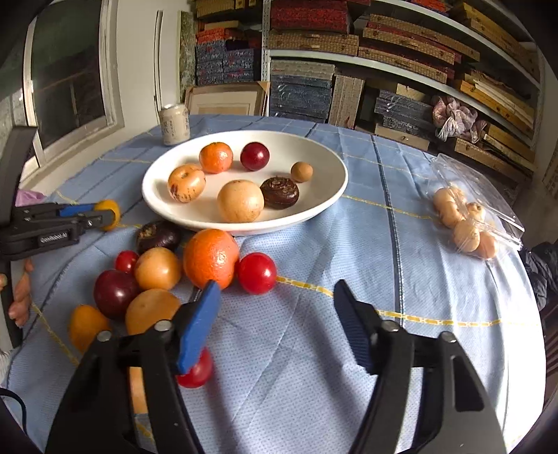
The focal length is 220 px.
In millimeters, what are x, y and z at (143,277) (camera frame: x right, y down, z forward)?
(-101, 36, 138)

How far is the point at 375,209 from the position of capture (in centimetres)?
25.4

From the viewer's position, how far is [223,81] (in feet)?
4.136

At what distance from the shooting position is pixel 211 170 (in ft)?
0.896

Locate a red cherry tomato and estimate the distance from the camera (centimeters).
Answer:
(257,273), 14.8 centimeters

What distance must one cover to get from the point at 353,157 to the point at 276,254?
0.294m

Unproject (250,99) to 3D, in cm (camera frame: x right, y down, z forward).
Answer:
(-15.6, -81.8, 115.9)

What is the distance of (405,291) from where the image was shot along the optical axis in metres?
0.163

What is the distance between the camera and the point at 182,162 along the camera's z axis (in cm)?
29.8

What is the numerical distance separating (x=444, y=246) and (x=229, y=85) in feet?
4.843

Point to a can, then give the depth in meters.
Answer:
(175,125), 0.377 meters

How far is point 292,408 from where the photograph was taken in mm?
97

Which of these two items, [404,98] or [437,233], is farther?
[404,98]

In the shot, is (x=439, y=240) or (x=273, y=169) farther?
(x=273, y=169)

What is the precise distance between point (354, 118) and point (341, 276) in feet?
4.135

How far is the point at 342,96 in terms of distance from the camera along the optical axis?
1.055 meters

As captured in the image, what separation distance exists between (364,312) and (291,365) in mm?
72

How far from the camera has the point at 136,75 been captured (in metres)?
0.881

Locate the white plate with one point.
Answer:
[324,196]

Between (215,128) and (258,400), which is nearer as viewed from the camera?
(258,400)
